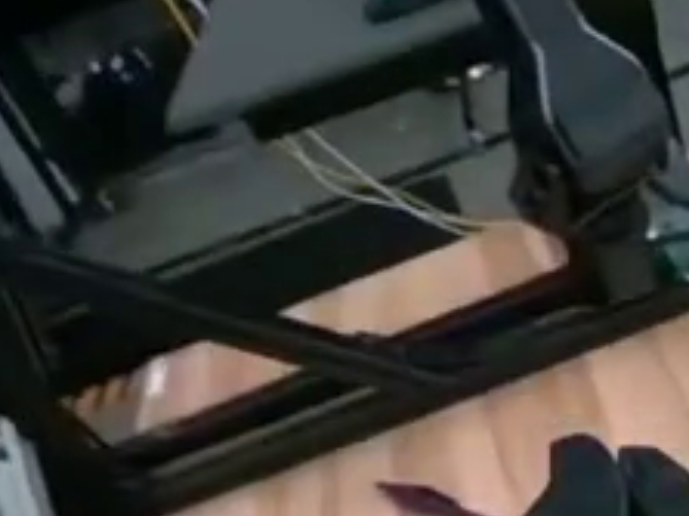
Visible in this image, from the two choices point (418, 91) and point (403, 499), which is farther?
point (418, 91)

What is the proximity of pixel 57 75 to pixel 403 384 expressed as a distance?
8.766ft

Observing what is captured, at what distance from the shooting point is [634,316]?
59.3cm

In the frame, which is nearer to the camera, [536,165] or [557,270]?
[536,165]

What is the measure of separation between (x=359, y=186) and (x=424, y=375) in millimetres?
1946

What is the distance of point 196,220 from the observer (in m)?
2.887

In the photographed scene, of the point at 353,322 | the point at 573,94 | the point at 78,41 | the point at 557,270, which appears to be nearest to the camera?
the point at 573,94

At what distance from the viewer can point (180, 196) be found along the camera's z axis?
10.171 feet

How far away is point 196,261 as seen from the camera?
2652 mm

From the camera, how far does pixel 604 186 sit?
0.530 meters

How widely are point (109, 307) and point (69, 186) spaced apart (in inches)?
107.33

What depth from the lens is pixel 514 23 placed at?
52.0 centimetres

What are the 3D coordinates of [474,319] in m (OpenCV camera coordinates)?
(0.086, 0.040, 0.648)

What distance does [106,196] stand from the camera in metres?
3.247

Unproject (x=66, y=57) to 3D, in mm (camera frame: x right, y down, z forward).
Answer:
(-763, -562, 3051)

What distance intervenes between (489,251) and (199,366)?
0.764 feet

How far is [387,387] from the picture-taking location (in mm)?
610

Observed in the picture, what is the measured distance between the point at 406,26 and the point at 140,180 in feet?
8.175

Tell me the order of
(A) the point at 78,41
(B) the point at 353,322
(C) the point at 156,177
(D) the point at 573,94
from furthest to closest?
(C) the point at 156,177, (A) the point at 78,41, (B) the point at 353,322, (D) the point at 573,94

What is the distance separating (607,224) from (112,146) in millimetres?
2762

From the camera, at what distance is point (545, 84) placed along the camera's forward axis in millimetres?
519

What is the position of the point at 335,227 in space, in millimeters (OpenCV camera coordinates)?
(-12, -73, 2477)

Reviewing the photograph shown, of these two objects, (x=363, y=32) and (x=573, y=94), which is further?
(x=363, y=32)
